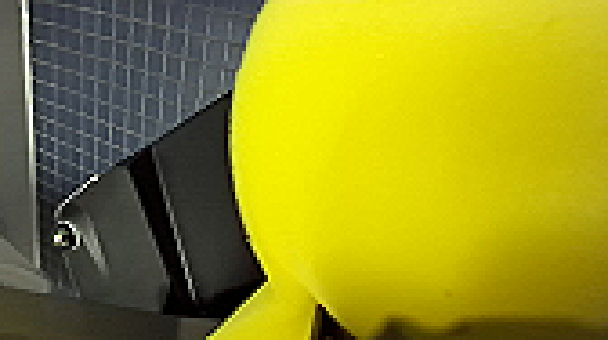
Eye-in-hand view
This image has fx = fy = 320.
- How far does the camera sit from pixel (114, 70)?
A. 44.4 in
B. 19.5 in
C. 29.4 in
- C. 29.4 in
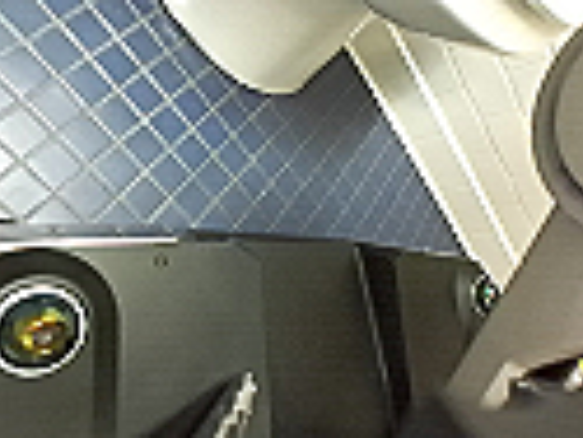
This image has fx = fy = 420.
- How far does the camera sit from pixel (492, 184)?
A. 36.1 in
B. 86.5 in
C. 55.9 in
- A. 36.1 in
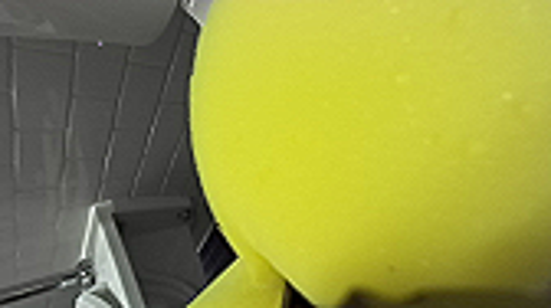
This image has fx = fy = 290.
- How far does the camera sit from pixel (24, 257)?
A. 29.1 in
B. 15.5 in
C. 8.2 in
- A. 29.1 in
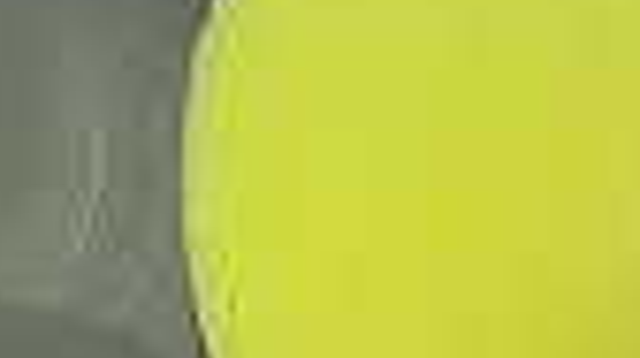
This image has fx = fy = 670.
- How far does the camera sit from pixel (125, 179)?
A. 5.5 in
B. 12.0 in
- B. 12.0 in
